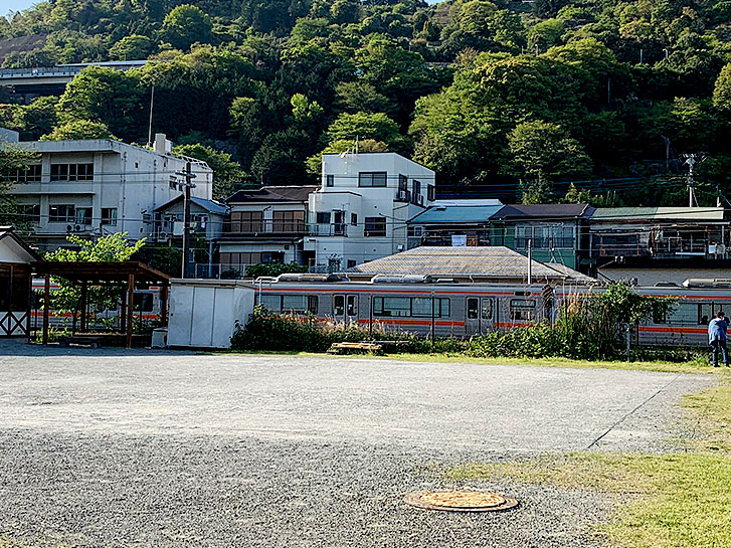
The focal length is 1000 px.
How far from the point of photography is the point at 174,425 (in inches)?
427

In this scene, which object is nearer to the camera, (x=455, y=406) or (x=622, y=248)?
(x=455, y=406)

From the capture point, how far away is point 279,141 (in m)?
76.5

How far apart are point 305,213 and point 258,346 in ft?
92.1

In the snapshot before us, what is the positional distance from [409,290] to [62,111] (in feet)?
172

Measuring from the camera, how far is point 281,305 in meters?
33.6

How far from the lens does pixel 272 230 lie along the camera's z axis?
2256 inches

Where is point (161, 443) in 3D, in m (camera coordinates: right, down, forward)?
(-1.88, 1.56, 9.37)

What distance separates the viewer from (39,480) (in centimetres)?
746

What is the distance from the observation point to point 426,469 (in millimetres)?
8140

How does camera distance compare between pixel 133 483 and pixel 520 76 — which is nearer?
pixel 133 483

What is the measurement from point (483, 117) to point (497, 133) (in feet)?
6.22

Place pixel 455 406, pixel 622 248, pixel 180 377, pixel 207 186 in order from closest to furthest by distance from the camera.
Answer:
pixel 455 406 → pixel 180 377 → pixel 622 248 → pixel 207 186

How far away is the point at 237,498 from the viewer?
6.88 meters

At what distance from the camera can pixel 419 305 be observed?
1244 inches

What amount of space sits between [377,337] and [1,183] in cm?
3271

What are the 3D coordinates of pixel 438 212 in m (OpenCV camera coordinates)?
(4.22, -3.54, 57.54)

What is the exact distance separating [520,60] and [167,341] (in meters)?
48.0

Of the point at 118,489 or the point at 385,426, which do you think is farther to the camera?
the point at 385,426

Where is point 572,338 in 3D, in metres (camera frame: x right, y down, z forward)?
(5.34, 1.65, 25.93)

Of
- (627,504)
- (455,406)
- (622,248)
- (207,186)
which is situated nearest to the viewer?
(627,504)

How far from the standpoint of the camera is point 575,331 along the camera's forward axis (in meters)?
26.0

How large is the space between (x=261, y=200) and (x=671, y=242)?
23.2 metres
